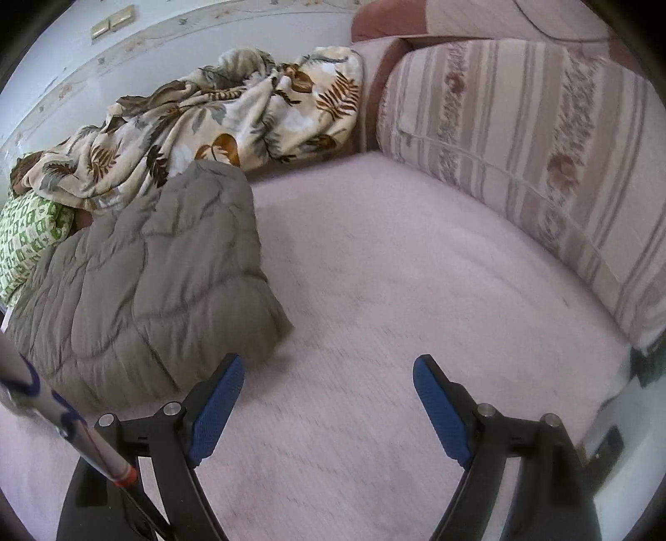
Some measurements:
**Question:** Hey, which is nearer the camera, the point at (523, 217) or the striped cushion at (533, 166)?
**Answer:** The striped cushion at (533, 166) sits closer.

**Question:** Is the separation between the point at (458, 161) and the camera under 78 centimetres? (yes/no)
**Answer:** yes

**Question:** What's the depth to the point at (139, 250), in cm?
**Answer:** About 19.6 centimetres.

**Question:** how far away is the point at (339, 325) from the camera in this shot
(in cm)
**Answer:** Estimated at 25.4 centimetres.

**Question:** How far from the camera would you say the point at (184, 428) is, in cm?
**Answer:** Its depth is about 6.2 centimetres.

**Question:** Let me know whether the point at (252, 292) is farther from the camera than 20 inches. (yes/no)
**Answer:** no

